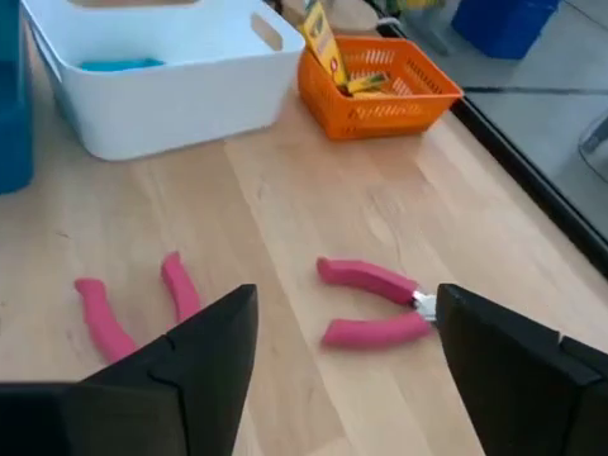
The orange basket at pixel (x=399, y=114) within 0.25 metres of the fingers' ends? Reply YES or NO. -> NO.
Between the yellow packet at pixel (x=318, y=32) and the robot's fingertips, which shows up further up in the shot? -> The yellow packet at pixel (x=318, y=32).
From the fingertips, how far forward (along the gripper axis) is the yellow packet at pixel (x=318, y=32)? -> 13.7 inches.
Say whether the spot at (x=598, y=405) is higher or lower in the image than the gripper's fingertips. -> Lower.
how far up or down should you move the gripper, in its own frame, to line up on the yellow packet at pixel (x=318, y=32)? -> 3.8 inches up.
